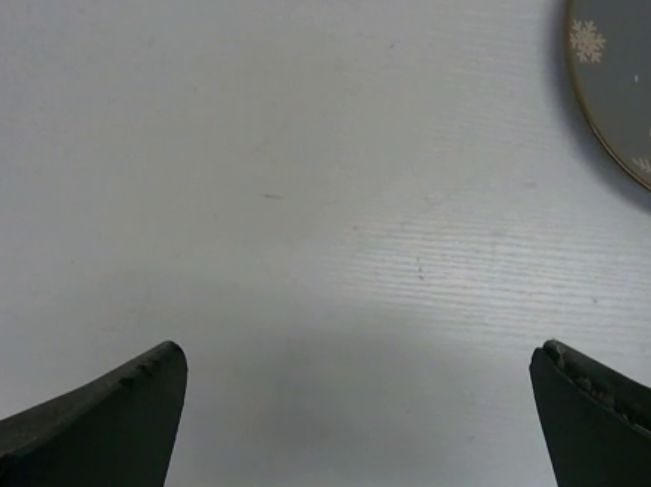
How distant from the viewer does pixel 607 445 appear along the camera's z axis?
0.327 feet

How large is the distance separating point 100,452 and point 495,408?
258mm

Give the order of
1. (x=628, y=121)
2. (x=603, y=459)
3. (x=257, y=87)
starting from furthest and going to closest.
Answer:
1. (x=257, y=87)
2. (x=628, y=121)
3. (x=603, y=459)

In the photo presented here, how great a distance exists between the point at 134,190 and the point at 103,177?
20 millimetres

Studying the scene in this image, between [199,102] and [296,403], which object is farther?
[199,102]

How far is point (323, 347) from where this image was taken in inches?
12.94

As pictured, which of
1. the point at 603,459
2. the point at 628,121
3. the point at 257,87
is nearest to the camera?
the point at 603,459

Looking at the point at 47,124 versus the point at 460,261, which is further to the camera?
the point at 47,124

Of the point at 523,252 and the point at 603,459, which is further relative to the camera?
the point at 523,252

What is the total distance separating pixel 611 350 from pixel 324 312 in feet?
0.53

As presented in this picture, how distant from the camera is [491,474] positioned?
312 millimetres

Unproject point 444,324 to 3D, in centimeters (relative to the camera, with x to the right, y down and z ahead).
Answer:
(6.7, 4.6, 32.2)

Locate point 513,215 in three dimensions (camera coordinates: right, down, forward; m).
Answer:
(0.107, -0.016, 0.324)

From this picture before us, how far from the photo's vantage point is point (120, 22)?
359 millimetres

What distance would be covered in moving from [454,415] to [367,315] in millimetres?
74

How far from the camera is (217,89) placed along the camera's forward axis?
35.0 cm

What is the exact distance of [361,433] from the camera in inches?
12.69

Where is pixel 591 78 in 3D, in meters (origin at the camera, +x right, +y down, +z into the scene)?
(0.147, -0.091, 0.312)

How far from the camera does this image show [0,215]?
356mm

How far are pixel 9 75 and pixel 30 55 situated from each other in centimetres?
1.8

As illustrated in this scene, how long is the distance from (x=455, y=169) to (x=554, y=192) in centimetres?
5.8

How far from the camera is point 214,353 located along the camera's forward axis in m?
0.34

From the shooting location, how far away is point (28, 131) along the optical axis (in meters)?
0.36
